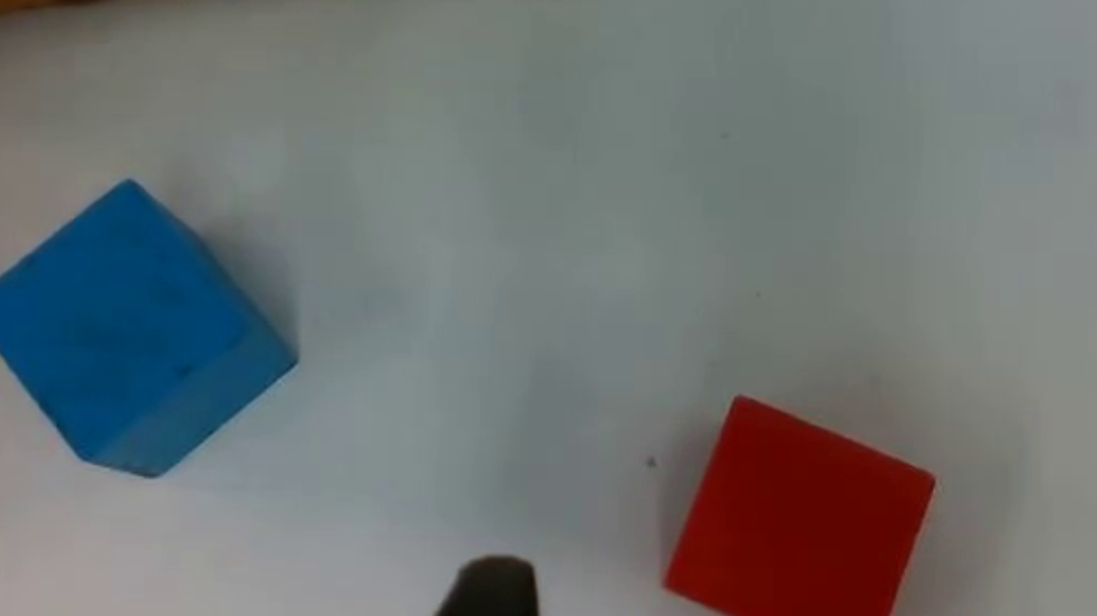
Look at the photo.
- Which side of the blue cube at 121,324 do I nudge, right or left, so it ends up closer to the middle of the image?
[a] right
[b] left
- b
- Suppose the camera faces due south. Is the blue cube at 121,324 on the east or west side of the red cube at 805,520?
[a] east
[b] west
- a
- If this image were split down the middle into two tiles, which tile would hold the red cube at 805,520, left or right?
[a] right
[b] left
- a
